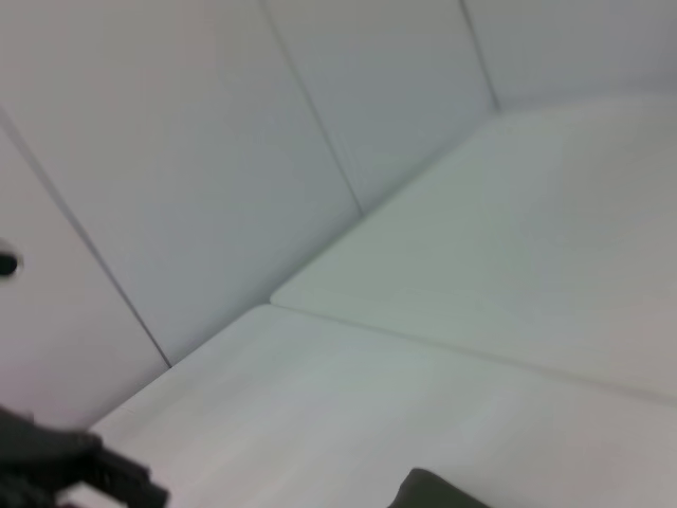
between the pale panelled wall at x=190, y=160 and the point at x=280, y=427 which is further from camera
the pale panelled wall at x=190, y=160

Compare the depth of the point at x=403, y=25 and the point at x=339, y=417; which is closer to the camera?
the point at x=339, y=417

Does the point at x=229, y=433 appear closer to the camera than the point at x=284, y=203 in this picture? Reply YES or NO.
YES

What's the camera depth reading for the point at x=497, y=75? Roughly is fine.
~1153 mm

